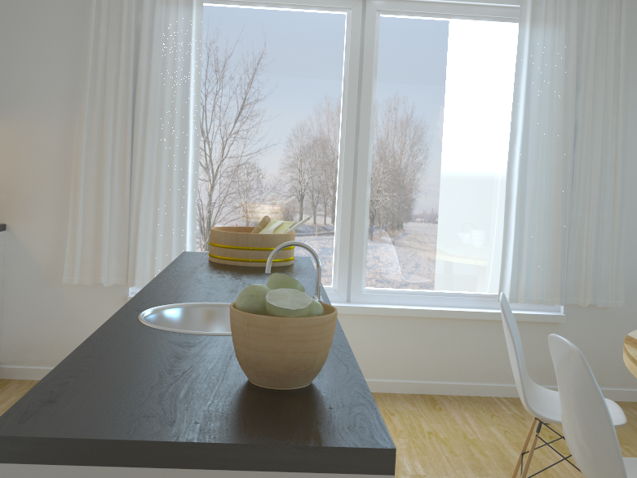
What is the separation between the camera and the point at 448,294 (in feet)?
15.3

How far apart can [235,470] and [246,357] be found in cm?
28

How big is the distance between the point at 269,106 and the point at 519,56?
1.59 meters

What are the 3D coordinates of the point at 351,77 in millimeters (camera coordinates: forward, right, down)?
(4476, 210, -1014)

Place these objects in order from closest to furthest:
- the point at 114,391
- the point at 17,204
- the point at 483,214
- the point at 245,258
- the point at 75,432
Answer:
the point at 75,432 < the point at 114,391 < the point at 245,258 < the point at 17,204 < the point at 483,214

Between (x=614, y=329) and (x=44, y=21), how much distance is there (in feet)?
13.2

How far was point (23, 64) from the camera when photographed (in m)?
4.28

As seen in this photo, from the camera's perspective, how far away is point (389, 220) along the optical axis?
15.1ft

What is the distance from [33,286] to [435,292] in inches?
98.4

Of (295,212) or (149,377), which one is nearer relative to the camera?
(149,377)

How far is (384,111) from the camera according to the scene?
4543 mm

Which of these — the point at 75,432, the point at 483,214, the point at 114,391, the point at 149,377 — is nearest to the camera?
the point at 75,432

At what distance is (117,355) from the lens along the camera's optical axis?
151cm

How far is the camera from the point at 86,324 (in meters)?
4.45

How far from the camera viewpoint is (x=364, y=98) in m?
4.49

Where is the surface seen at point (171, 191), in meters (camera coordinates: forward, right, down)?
(4.31, -0.88, -0.29)

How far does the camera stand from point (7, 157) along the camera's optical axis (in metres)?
4.33

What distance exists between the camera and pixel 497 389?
15.2 feet

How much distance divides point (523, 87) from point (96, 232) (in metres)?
2.75

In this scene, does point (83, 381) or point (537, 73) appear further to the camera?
point (537, 73)

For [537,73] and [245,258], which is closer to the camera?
[245,258]

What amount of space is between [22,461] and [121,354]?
0.48 m

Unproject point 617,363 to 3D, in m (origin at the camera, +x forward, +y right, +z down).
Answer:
(4.69, 1.91, 0.79)
